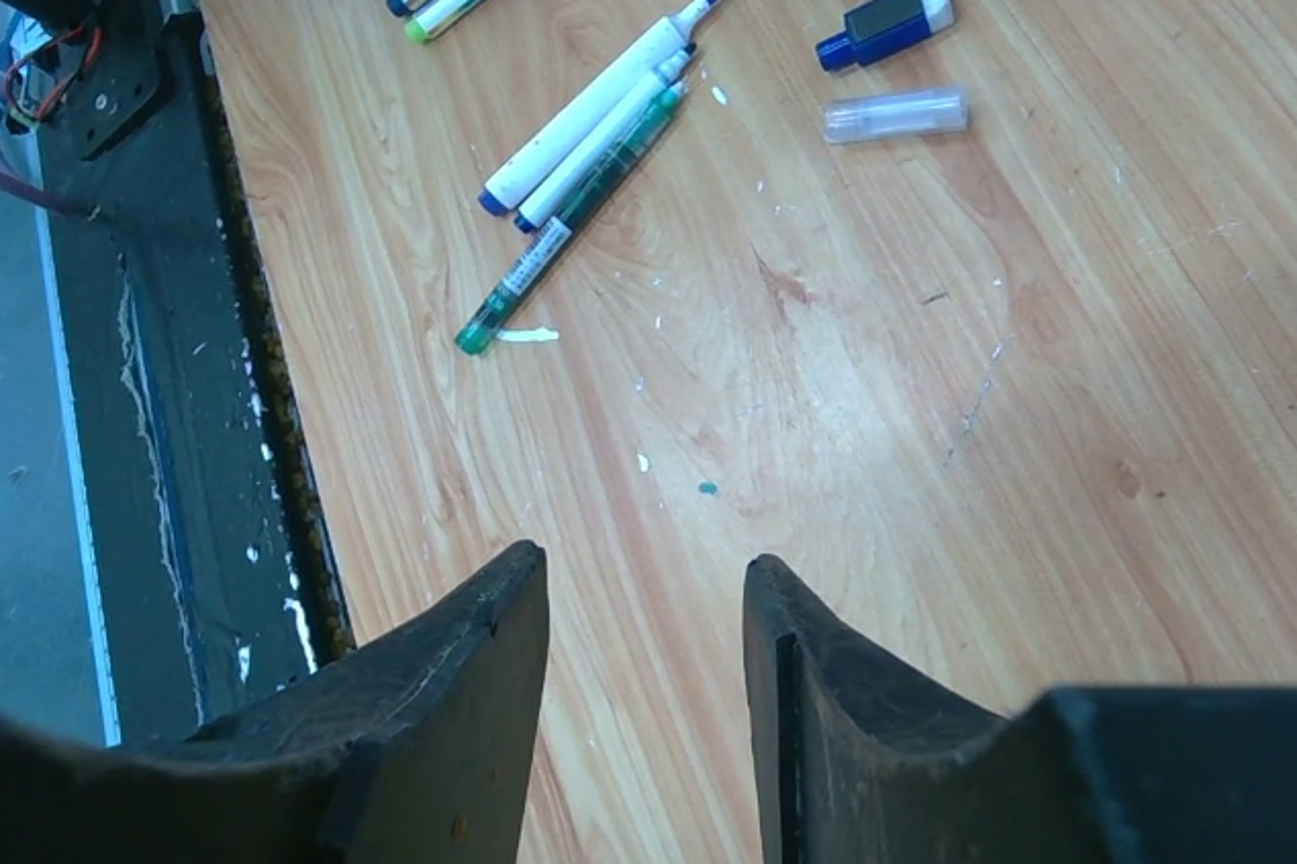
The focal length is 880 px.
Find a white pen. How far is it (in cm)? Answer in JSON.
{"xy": [562, 180], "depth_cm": 30.6}
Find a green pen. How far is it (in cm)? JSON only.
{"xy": [640, 135], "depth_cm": 29.9}
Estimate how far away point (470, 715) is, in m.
0.10
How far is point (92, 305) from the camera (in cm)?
43.7
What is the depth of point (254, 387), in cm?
38.0
